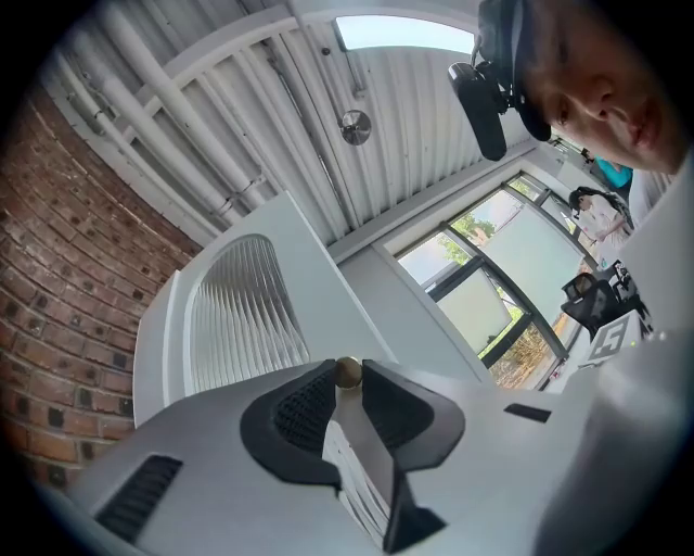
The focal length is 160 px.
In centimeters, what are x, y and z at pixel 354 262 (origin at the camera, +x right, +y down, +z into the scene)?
(8.4, -17.8, 173.6)

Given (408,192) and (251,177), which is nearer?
(251,177)

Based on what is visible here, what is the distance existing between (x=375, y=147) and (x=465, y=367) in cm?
196.7

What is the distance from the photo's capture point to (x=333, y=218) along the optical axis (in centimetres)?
158.9

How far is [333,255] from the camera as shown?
1.707 m

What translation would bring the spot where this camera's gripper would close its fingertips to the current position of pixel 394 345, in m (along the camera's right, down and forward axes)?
(0.379, 0.486, 1.132)

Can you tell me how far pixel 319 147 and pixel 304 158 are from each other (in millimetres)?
145

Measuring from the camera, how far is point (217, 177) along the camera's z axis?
679 mm

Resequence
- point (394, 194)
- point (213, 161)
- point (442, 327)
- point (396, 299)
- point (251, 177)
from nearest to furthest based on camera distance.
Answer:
1. point (213, 161)
2. point (251, 177)
3. point (442, 327)
4. point (396, 299)
5. point (394, 194)

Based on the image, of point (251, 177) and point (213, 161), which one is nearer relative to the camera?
point (213, 161)

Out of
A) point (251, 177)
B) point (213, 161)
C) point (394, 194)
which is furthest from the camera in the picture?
point (394, 194)

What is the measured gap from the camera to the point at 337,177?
126.4 cm

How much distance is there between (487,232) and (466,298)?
1029mm

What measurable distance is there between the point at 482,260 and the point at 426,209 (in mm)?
891

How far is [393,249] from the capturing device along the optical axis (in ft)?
6.151

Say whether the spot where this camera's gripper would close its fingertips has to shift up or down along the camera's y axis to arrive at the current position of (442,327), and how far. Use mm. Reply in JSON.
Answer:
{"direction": "down", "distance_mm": 342}

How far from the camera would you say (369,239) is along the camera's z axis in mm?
1720

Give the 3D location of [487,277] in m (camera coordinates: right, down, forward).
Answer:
(1.658, -0.018, 1.580)

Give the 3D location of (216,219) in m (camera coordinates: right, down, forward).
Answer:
(-0.733, -0.334, 0.757)

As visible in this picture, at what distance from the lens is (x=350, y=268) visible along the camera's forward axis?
170.6 centimetres

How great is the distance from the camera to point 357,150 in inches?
45.70

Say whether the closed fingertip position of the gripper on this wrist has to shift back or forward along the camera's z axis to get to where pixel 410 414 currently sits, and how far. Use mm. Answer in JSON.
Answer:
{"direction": "back", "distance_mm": 48}

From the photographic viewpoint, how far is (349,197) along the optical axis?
147.9cm

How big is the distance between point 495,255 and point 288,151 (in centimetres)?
242.8

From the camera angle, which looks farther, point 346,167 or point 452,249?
point 452,249

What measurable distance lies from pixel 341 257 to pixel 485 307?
66.36 inches

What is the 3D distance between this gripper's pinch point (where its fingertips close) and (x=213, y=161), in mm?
936
